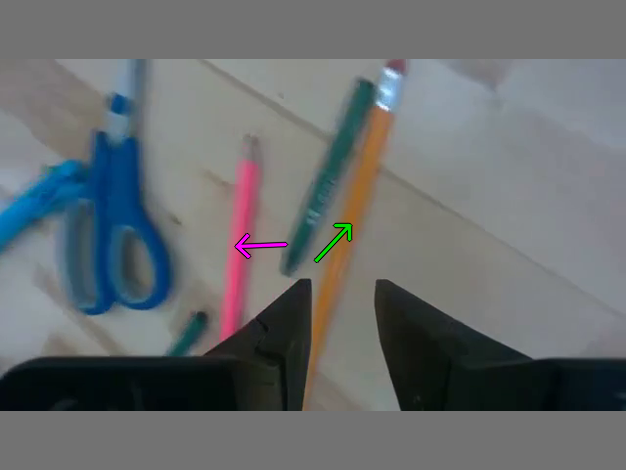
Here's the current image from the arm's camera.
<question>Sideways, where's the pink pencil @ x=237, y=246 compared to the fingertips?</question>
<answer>left by 4.8 cm</answer>
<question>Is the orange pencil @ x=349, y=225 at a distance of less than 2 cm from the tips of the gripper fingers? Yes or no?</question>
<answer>no</answer>
